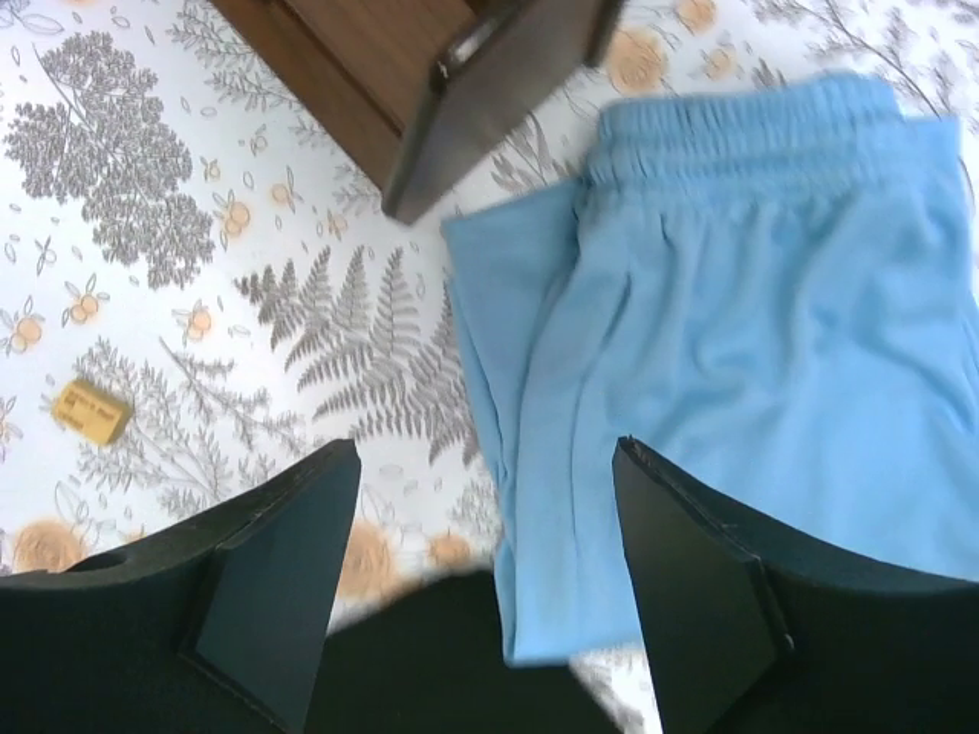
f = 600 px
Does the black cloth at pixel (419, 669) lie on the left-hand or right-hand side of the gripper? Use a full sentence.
With respect to the fingers, the black cloth at pixel (419, 669) is located on the left.

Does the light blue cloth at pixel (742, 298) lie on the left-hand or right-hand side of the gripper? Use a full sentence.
With respect to the fingers, the light blue cloth at pixel (742, 298) is located on the right.

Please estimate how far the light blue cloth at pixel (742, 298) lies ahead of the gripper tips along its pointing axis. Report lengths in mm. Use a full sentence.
The forward offset of the light blue cloth at pixel (742, 298) from the gripper's fingertips along the approach axis is 119 mm.

